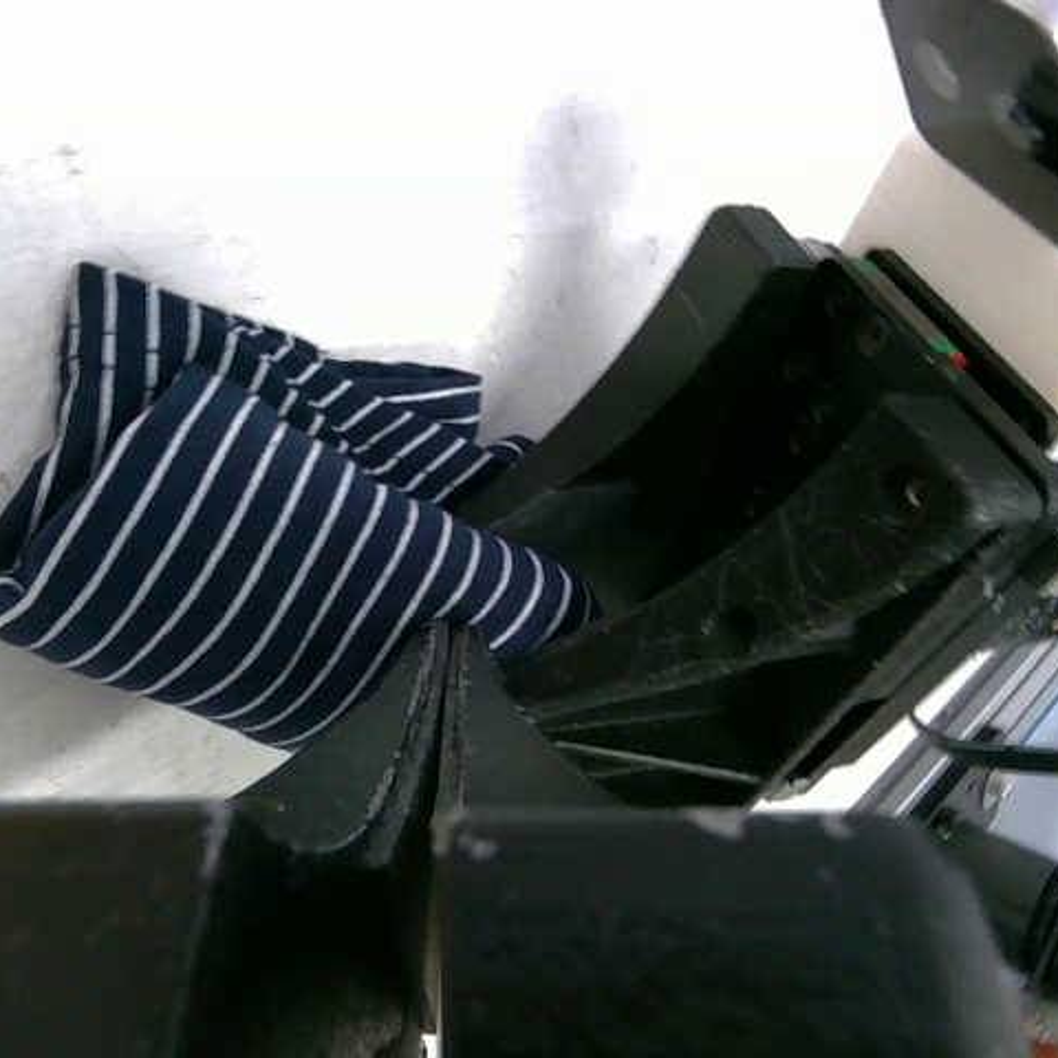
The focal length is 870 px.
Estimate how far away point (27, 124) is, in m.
0.135
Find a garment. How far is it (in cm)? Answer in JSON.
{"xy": [232, 538], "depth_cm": 14.5}
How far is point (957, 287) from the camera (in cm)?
14.1
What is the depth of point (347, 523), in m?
0.151
